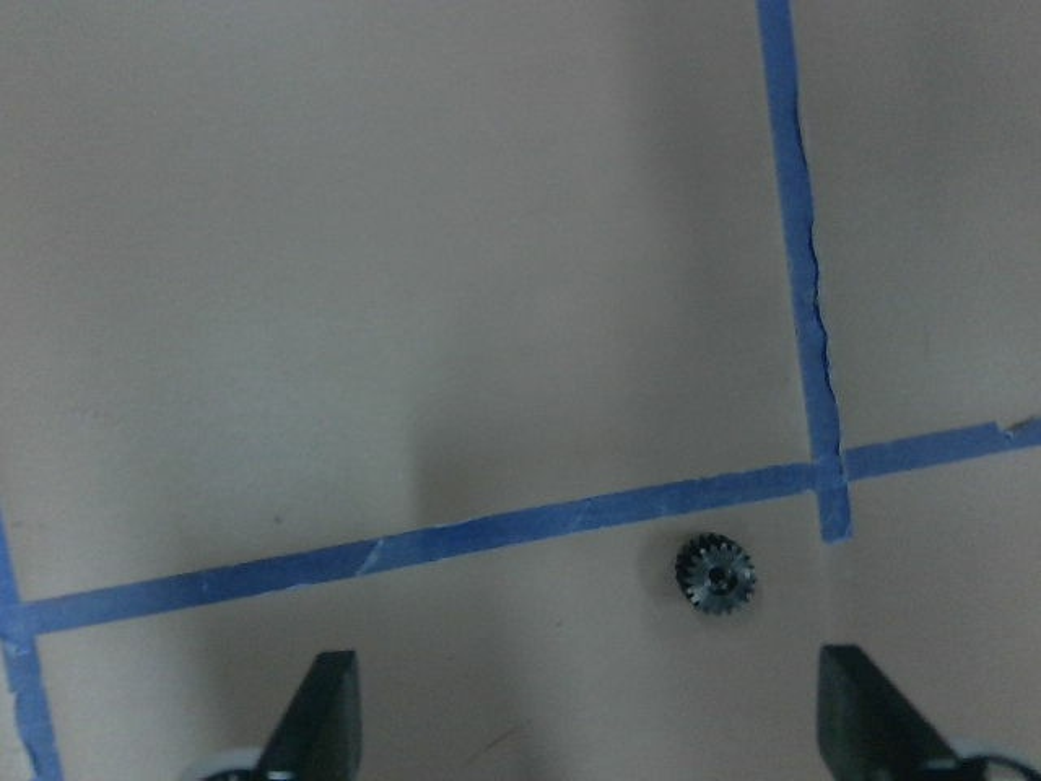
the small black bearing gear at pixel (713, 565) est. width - 22 mm
